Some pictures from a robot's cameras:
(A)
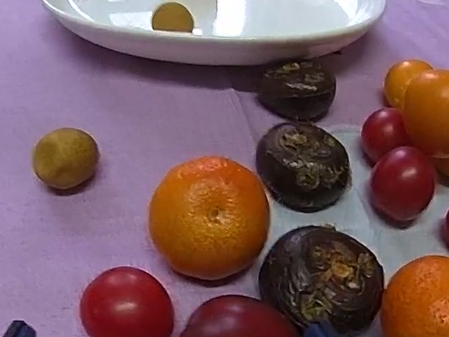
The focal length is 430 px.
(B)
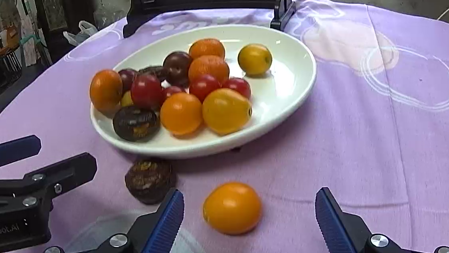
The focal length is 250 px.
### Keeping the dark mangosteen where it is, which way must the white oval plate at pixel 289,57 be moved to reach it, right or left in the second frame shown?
Left

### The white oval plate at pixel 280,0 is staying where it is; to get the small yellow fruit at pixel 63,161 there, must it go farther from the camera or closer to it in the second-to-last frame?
Farther

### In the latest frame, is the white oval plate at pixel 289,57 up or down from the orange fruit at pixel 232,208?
Up

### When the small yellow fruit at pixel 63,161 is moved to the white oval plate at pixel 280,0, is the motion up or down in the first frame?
Up

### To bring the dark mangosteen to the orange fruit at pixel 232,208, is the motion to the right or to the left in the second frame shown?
Right

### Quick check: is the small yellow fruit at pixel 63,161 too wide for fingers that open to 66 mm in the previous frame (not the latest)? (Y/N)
N

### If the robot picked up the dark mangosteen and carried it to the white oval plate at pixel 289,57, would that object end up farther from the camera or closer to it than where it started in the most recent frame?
Farther

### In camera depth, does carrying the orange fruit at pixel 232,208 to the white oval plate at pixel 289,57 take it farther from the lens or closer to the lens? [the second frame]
Farther

